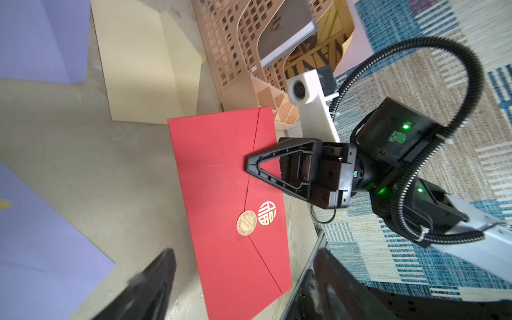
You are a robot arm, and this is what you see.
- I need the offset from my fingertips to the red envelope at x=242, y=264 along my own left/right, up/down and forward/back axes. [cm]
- Left: 0.6 cm, down: 11.2 cm and forward: 6.9 cm
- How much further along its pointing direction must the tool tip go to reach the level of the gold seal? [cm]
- Approximately 9.1 cm
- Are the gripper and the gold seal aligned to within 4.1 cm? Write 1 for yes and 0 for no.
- 0
